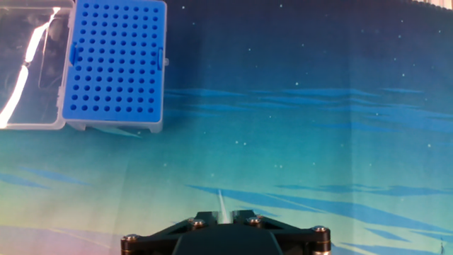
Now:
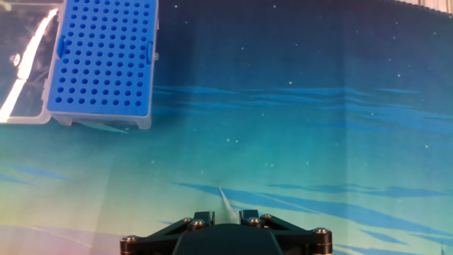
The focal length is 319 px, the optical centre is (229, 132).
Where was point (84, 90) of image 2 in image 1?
[98, 97]
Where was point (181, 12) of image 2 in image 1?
[188, 13]
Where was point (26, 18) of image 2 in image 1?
[35, 22]
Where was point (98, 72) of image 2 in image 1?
[110, 79]
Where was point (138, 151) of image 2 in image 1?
[150, 154]
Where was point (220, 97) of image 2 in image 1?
[228, 99]
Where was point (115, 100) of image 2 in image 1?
[128, 107]
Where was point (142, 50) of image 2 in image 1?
[153, 56]
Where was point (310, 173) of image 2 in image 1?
[316, 173]
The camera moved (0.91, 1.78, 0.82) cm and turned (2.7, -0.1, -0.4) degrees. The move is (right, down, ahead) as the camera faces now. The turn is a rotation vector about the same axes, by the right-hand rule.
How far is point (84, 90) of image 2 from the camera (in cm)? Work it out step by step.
Match in image 1: (98, 97)
Lens distortion: small
With the camera's turn undone = (98, 97) rotated by (-2.7, 0.1, 0.4) degrees = (99, 111)
Disparity in y = 111 − 90 = 21 px
Pixels from centre = 111 − 132 = -21 px
Depth = (focal length × move down − pixels from centre × move ahead) ÷ disparity = (319 × 1.78 − (-21) × 0.82) ÷ 21 = (567.82 − (-17.22)) ÷ 21 = 585.04 ÷ 21 = 27.9 cm
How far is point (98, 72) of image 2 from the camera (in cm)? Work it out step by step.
Match in image 1: (110, 79)
Lens distortion: small
With the camera's turn undone = (110, 79) rotated by (-2.7, 0.1, 0.4) degrees = (112, 94)
Disparity in y = 94 − 72 = 22 px
Pixels from centre = 94 − 132 = -38 px
Depth = (focal length × move down − pixels from centre × move ahead) ÷ disparity = (319 × 1.78 − (-38) × 0.82) ÷ 22 = (567.82 − (-31.16)) ÷ 22 = 598.98 ÷ 22 = 27.2 cm
